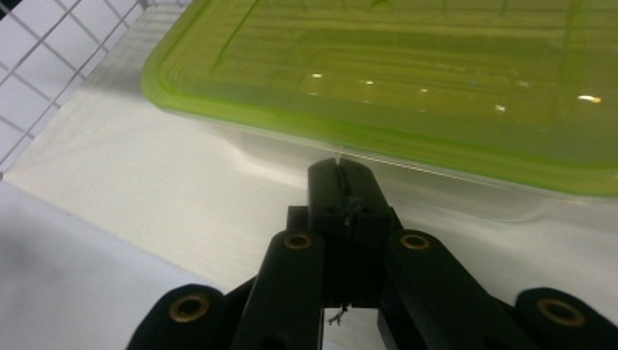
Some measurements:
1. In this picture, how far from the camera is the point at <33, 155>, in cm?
approx. 19.5 cm
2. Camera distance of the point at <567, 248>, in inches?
approx. 4.1 in
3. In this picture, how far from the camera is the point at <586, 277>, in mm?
approx. 99 mm
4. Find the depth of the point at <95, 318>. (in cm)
approx. 14.8 cm
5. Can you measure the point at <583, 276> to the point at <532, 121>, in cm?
approx. 5.9 cm
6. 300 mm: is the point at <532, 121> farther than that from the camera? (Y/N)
N
